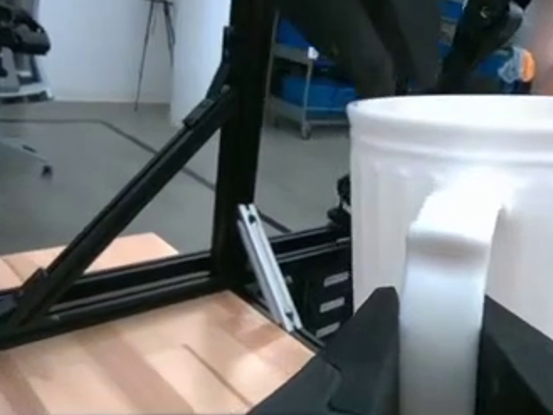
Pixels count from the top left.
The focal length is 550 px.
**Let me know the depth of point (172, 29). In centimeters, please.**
484

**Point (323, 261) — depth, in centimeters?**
75

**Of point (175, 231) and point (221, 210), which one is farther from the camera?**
point (175, 231)

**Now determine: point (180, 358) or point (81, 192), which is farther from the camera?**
point (81, 192)

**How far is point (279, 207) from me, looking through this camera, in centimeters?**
320

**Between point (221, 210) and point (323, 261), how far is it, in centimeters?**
18

